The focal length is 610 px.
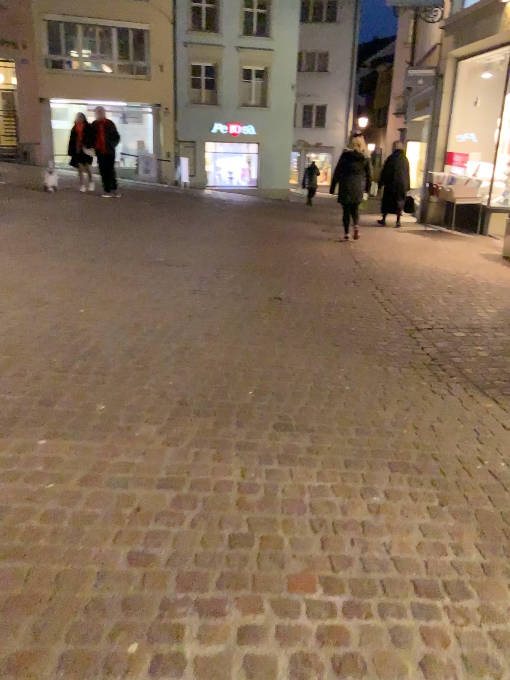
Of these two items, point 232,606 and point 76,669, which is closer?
point 76,669

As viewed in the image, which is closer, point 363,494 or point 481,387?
point 363,494

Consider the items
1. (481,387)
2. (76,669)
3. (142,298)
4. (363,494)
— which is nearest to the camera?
(76,669)

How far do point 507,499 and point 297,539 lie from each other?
36.1 inches

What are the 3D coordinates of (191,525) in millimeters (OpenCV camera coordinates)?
(-220, 643, 2132)

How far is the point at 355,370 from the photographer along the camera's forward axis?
12.3ft

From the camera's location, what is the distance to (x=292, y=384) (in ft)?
11.3

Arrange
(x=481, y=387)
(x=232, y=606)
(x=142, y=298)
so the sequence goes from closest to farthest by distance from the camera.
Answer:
(x=232, y=606)
(x=481, y=387)
(x=142, y=298)

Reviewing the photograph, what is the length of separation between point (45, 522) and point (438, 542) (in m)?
1.35

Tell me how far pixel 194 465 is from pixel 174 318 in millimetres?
2004

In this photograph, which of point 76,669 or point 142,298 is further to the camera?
point 142,298

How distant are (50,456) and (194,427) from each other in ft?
2.14

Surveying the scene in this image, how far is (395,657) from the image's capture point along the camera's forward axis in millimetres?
1612

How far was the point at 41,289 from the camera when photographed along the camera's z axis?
462 centimetres

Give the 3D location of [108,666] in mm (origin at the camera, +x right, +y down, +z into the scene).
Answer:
(-367, 816, 1546)

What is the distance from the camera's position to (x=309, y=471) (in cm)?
254

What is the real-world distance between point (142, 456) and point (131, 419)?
37 centimetres

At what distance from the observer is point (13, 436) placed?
2.65 m

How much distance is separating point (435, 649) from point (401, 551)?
428mm

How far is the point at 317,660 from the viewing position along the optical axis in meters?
1.59

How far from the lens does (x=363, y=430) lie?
2.95m

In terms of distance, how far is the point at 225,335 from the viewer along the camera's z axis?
13.6 ft

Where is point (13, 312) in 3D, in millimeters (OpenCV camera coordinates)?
(-1629, -183, 4142)
